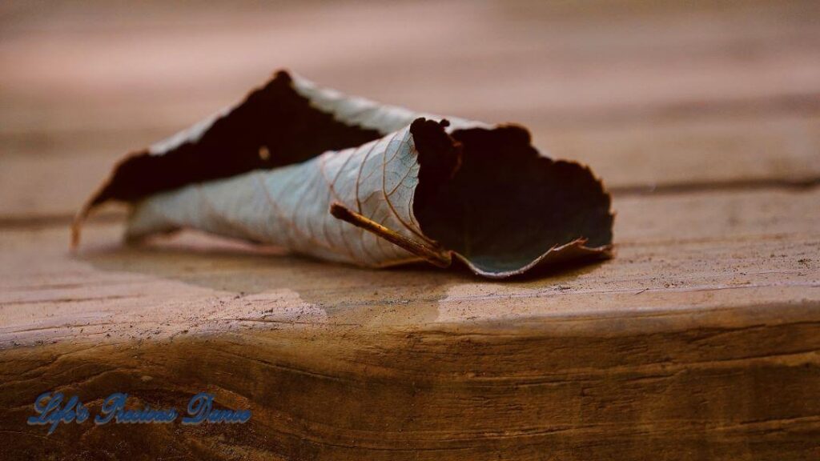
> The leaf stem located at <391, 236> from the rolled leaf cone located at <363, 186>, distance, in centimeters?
1.0 centimeters
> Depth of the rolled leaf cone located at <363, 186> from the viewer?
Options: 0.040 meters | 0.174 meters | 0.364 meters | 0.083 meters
0.174 meters
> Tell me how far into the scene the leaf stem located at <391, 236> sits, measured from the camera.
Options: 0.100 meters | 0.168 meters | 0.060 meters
0.168 meters
